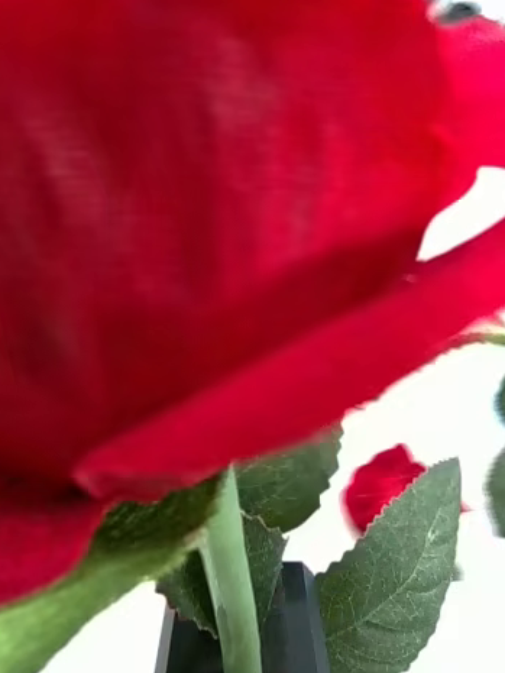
Comparing how far the spot at (424, 445) and the spot at (149, 657) are from the camera, the farther is the spot at (424, 445).
Comparing the spot at (363, 504) with the spot at (485, 502), the nearer to the camera is the spot at (363, 504).
From the camera's viewpoint, the closer of the spot at (333, 492) and the spot at (420, 397) is the spot at (333, 492).
The distance between the lens and the spot at (431, 400) is 572 millimeters.
